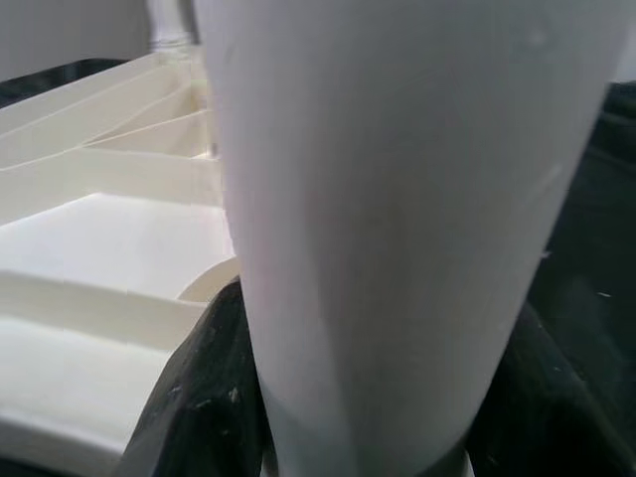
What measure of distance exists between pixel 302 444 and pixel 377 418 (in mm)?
14

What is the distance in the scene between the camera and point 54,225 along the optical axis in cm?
26.7

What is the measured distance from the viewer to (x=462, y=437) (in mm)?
60

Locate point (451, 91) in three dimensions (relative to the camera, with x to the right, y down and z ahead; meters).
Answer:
(0.015, -0.016, 0.046)

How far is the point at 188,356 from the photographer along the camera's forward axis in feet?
0.20

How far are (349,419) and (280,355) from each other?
0.043 ft

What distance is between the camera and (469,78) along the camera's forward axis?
0.149ft

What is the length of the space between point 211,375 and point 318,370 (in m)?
0.01

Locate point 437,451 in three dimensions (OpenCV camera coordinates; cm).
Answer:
(1.7, 3.2, 5.8)

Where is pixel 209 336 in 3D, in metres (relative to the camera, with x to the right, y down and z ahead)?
(-0.017, 0.016, 0.062)

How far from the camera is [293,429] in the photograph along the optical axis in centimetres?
6.0

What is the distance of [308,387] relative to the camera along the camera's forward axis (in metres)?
0.06

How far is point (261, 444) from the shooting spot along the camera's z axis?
2.47 inches

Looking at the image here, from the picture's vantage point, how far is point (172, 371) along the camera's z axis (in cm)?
6.1

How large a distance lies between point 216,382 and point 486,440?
0.133 feet

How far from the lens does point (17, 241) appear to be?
0.25 metres
